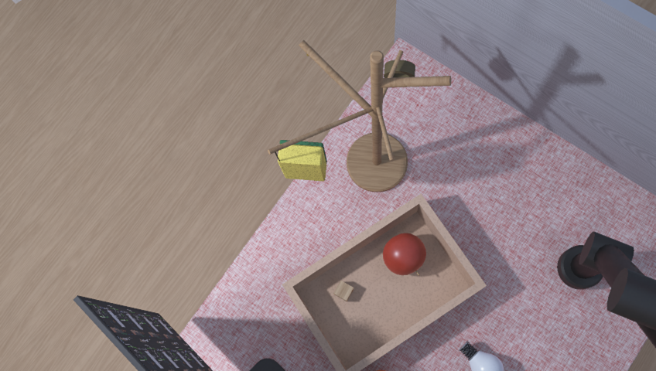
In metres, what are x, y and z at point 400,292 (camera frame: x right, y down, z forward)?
(0.135, 0.199, 1.330)

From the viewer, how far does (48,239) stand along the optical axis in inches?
84.23

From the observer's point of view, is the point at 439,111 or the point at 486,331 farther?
the point at 439,111

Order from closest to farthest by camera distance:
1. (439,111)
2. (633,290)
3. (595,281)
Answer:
(633,290) < (595,281) < (439,111)

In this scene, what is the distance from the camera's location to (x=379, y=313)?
132.3 centimetres

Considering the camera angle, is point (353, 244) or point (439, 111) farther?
point (439, 111)

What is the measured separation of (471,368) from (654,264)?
392mm

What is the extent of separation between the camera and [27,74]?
227.5cm

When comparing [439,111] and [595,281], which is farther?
[439,111]

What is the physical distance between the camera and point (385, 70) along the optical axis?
1.128m

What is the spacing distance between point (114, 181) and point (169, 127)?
233 millimetres

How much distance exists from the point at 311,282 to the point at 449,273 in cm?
25.8

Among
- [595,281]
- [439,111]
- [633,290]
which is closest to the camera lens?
[633,290]

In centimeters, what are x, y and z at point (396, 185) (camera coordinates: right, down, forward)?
(13.2, -0.1, 137.6)

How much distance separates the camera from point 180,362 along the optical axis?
1.087 meters

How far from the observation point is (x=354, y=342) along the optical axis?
4.311 feet

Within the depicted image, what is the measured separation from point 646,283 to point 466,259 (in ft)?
1.353

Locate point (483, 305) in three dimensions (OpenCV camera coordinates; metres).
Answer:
(0.287, 0.222, 1.317)

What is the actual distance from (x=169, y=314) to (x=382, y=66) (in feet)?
4.449

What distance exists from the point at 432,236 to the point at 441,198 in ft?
0.255

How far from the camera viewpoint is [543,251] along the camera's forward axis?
1333 mm

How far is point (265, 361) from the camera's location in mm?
1309

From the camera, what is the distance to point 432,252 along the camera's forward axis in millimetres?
1344
